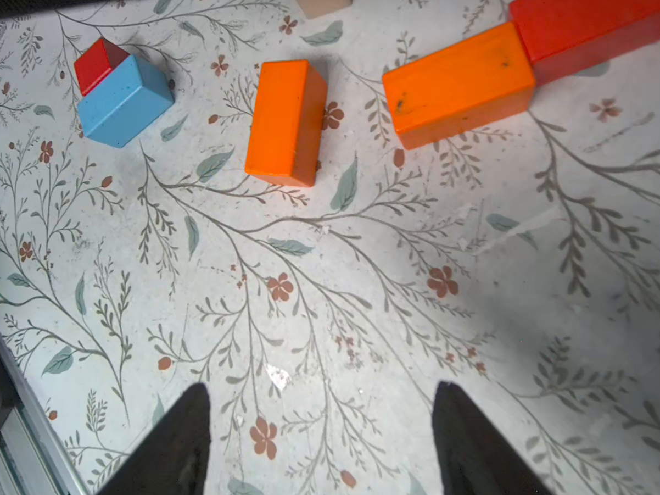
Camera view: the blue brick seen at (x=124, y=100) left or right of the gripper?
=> left
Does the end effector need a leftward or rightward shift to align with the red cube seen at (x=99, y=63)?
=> left
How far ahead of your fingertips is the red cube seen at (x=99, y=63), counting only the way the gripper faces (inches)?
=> 7.9
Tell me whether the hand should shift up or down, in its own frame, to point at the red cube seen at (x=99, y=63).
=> up
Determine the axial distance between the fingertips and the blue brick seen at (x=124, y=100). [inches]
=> 7.0
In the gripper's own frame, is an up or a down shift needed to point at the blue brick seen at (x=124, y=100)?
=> up
